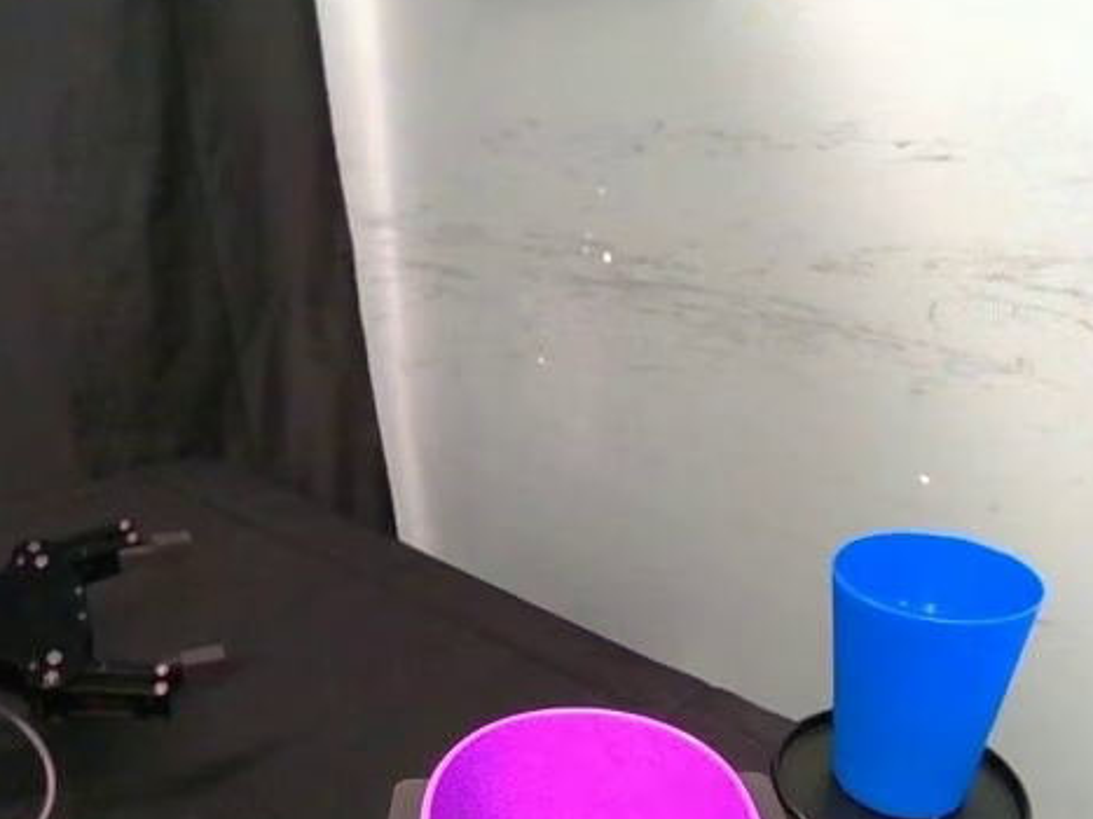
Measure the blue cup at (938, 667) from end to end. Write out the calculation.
Actual size ≈ 9.4 cm
Opposite edges: (938, 537), (938, 817)
Size in the image = 817 - 537 = 280 px
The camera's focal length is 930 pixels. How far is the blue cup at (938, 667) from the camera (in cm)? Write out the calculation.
Distance = focal length × actual size / size in the image = 930 × 9.4 / 280 = 31.2 cm
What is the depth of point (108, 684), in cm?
38.1
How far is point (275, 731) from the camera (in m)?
0.510
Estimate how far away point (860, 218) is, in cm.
68.6
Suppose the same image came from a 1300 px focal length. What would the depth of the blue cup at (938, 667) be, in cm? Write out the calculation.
Distance = focal length × actual size / size in the image = 1300 × 9.4 / 280 = 43.6 cm
